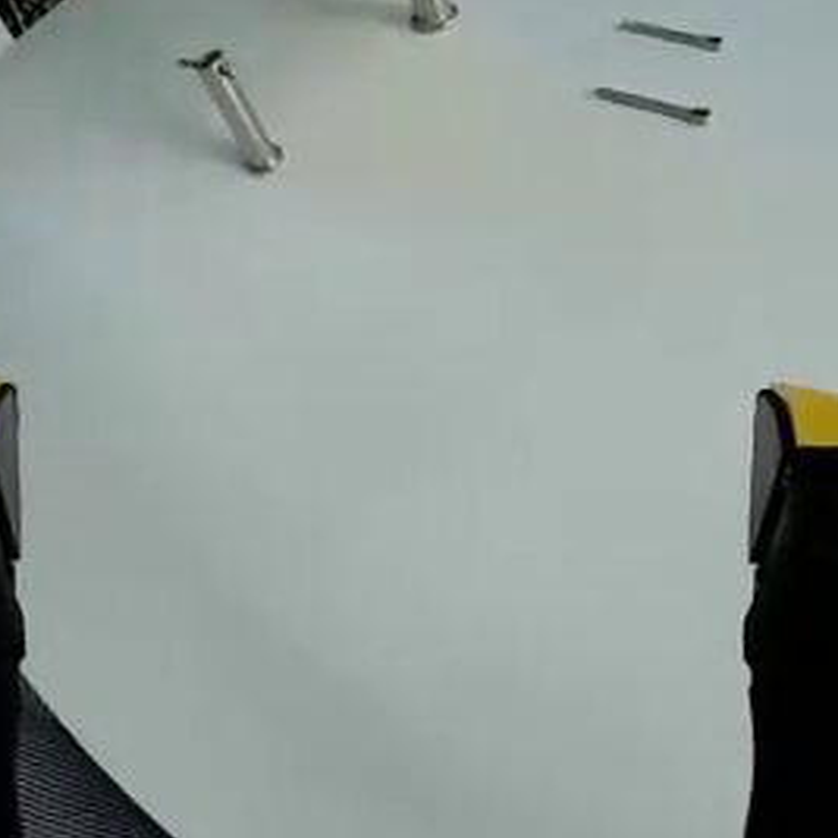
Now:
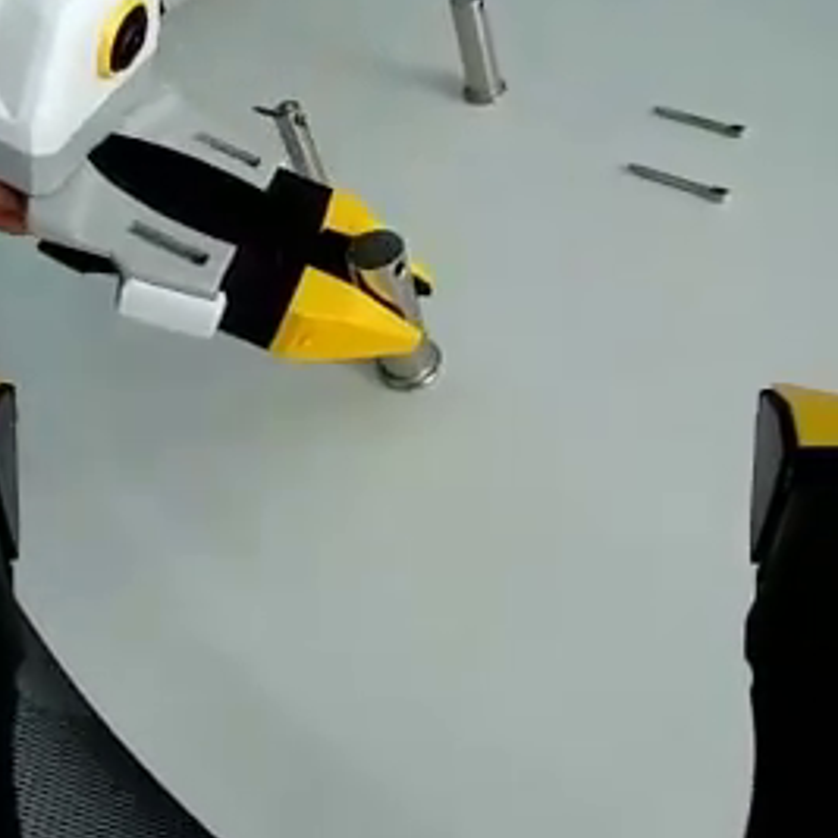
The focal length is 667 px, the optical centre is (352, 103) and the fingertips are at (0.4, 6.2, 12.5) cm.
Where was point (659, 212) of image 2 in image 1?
[632, 138]
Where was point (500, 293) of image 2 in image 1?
[462, 243]
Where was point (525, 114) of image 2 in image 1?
[479, 38]
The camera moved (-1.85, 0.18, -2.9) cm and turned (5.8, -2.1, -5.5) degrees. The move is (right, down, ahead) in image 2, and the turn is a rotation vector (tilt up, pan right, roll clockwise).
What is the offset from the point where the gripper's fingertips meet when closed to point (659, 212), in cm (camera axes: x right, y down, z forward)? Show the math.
Match in image 1: (632, 138)
Lens distortion: too large to triangulate
Estimated depth ≈ 27.4 cm
Right of the camera ≈ 13.7 cm
Down from the camera ≈ 4.9 cm
Offset = (right, down, depth) - fingertips = (13.7, 4.9, 27.4) - (0.4, 6.2, 12.5) = (13.3, -1.3, 14.9) cm
Would the fingertips close on that exact spot? no
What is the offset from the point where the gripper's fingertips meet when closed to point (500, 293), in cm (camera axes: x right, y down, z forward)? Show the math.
Match in image 1: (462, 243)
Lens distortion: too large to triangulate
Estimated depth ≈ 26.5 cm
Right of the camera ≈ 6.2 cm
Down from the camera ≈ 7.9 cm
Offset = (right, down, depth) - fingertips = (6.2, 7.9, 26.5) - (0.4, 6.2, 12.5) = (5.8, 1.7, 14.0) cm
Would the fingertips close on that exact spot? no
